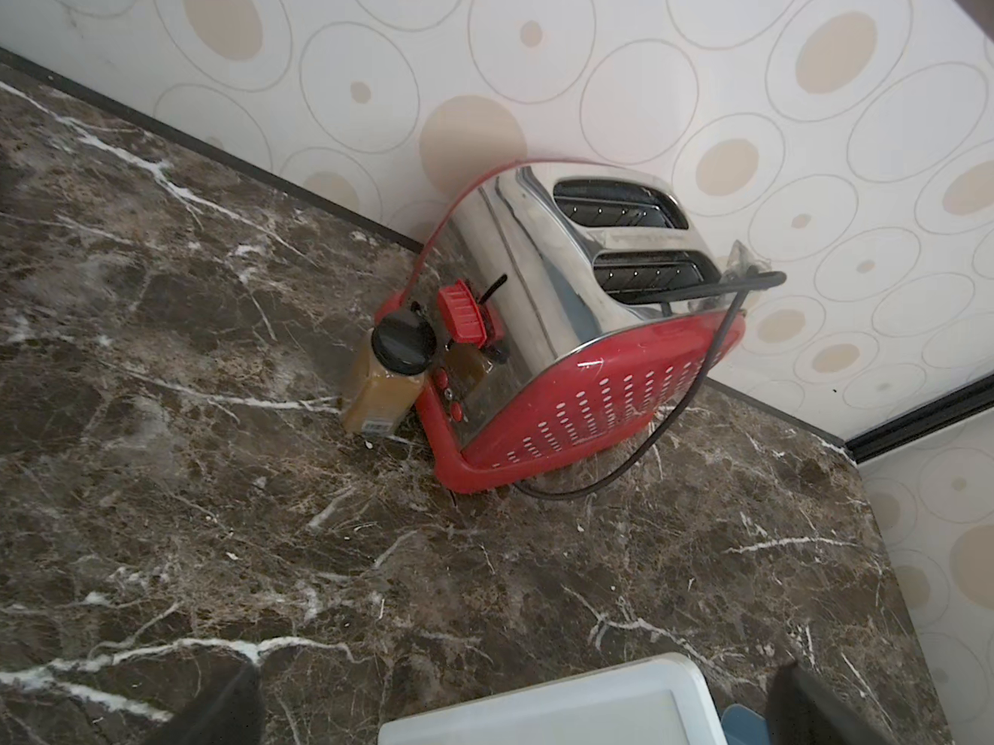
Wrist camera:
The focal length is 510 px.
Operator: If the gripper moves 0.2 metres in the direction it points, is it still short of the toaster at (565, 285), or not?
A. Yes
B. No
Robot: A
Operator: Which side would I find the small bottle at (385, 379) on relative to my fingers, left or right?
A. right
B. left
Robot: B
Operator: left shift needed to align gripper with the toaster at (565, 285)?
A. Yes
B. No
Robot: B
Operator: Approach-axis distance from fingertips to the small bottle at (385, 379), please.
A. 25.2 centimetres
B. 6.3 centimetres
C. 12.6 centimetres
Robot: A
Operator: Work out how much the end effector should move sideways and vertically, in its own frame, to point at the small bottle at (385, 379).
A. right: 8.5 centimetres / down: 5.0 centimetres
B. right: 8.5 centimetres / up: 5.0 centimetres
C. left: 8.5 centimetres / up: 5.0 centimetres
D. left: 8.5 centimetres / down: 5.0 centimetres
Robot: D
